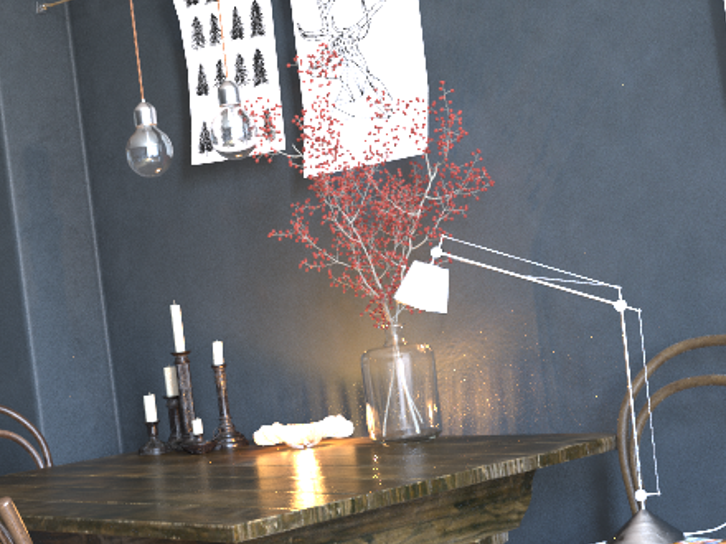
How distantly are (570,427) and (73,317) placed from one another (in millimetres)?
1952

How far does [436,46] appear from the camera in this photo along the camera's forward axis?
3.72m

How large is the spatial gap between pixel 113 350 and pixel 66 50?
3.29 ft

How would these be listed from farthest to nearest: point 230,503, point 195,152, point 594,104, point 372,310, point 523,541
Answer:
point 195,152, point 372,310, point 523,541, point 594,104, point 230,503

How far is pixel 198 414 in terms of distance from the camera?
14.9ft

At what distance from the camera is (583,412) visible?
3453mm

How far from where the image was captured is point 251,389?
434cm

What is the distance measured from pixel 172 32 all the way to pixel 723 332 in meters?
2.08

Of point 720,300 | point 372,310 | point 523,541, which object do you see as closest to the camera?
point 720,300

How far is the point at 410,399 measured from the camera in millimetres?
3454

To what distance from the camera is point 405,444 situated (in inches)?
137

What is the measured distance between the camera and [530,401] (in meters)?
3.57

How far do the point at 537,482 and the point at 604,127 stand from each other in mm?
872

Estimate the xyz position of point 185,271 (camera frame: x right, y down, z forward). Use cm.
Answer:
(-55, 0, 453)

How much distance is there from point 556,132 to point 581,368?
55 cm

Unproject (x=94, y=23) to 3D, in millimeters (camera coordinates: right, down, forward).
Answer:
(-869, -800, 4782)

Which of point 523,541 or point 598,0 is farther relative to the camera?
point 523,541

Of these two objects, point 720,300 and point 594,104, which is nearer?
point 720,300

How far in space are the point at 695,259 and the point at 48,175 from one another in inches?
92.9

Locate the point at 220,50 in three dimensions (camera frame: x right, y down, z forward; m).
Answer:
(-0.40, -0.62, 4.18)

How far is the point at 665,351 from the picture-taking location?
3.13 m

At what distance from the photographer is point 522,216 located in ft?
11.7

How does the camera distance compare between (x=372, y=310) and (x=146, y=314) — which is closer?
(x=372, y=310)
